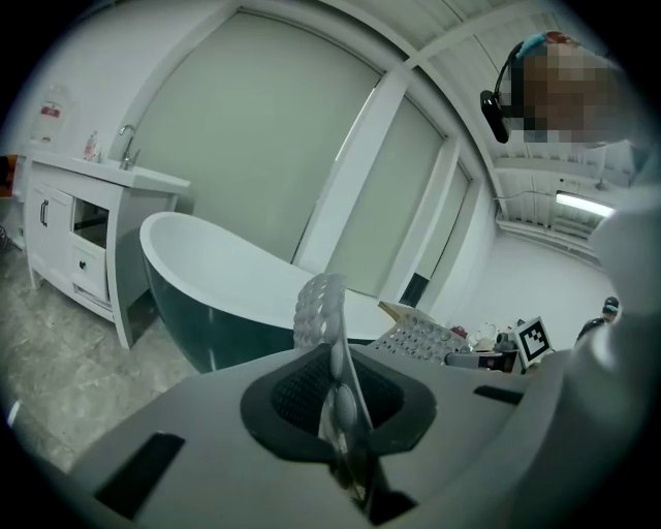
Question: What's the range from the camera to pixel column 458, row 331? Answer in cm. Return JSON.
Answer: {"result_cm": 205.8}

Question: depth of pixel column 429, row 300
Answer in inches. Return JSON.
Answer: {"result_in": 76.7}

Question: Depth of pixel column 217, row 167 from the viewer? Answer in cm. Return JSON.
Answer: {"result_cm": 79.2}

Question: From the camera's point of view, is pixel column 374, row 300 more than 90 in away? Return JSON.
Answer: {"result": false}

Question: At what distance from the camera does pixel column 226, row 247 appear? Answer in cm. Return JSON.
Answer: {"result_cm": 76.2}

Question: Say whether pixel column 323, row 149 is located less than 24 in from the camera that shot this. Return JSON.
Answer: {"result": false}

